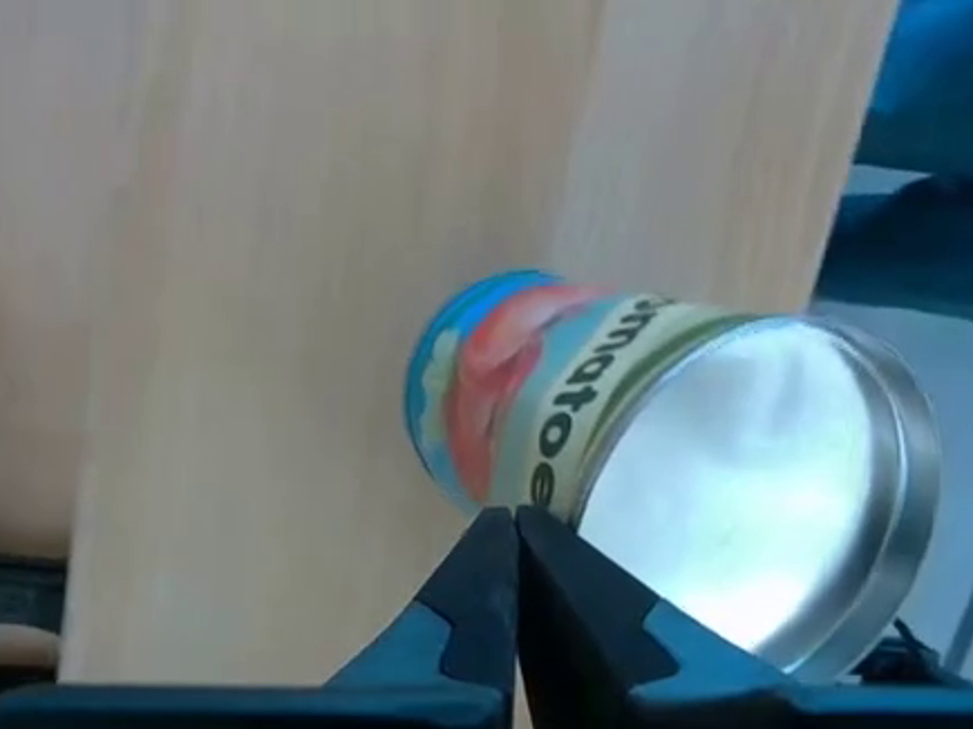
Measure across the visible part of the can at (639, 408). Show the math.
Real size ≈ 11.5 cm
Endpoints: (442, 310), (924, 551)
Apparent size = √((924 − 442)² + (551 − 310)²) = 539 px
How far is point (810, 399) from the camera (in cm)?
12.8
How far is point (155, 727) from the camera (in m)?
0.035
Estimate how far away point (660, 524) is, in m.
0.129
